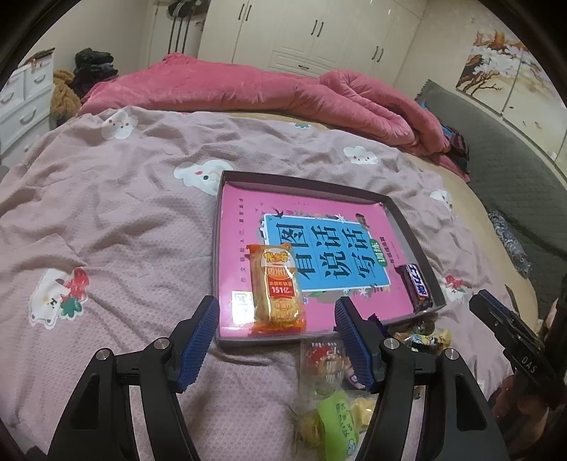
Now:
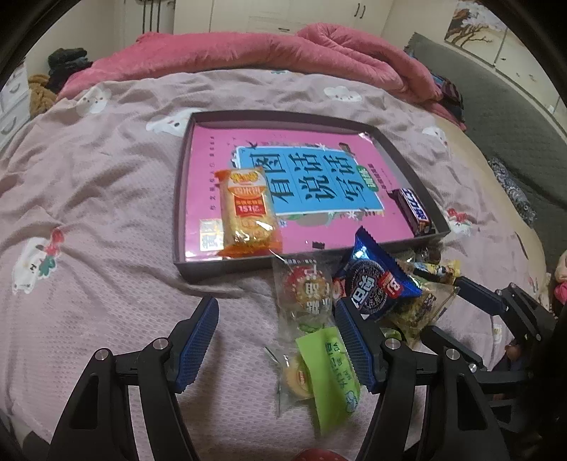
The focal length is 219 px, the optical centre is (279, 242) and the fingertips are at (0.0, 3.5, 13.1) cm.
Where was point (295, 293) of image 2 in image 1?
[317, 368]
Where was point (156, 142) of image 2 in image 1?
[187, 199]
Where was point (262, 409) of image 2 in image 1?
[280, 451]
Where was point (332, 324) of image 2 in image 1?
[341, 389]
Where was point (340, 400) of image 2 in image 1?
[343, 446]
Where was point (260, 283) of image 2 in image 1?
[287, 356]
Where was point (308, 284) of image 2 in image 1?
[328, 362]
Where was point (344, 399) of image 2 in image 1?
[347, 445]
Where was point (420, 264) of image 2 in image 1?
[416, 336]
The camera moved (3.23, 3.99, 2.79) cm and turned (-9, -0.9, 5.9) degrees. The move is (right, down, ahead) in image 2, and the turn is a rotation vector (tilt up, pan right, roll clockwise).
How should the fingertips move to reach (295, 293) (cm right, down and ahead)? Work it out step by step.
In image 1: (317, 368)
Lens distortion: too large to triangulate
Estimated depth ≈ 14.2 cm
Right of the camera = (x - centre x) × depth / focal length = (295 - 279) × 14.2 / 219 = 1.0 cm
Down from the camera = (y - centre y) × depth / focal length = (293 - 242) × 14.2 / 219 = 3.3 cm
From the fingertips = (right, down, depth) - fingertips = (1.0, 3.3, 14.2) - (0.0, 3.5, 13.1) = (1.0, -0.2, 1.1) cm
Between the fingers? maybe
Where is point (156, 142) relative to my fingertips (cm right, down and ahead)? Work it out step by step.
In image 1: (187, 199)
Lens distortion: too large to triangulate
Estimated depth ≈ 21.4 cm
Right of the camera ≈ -14.8 cm
Down from the camera ≈ -12.1 cm
From the fingertips = (right, down, depth) - fingertips = (-14.8, -12.1, 21.4) - (0.0, 3.5, 13.1) = (-14.8, -15.6, 8.3) cm
Between the fingers? no
